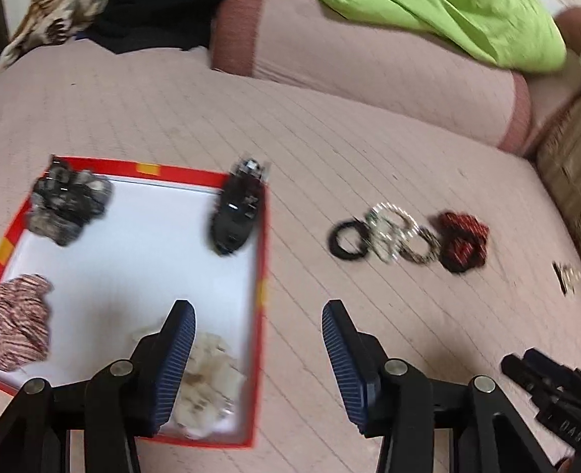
Let me know the depth of point column 449, row 322.
311 mm, roughly.
Which of point column 488, row 177 and point column 54, row 283 is at the greater distance from the camera?
Point column 488, row 177 lies farther out.
Could you estimate how far point column 292, row 33 is from the camera?
I'd estimate 508 mm.
Which is further off, point column 85, row 146 or point column 161, row 4?
Point column 161, row 4 is farther.
Give me the range from the camera to point column 426, row 182.
451 mm, roughly.
Distance between point column 488, row 177 and point column 54, row 283 please
695 mm or so.
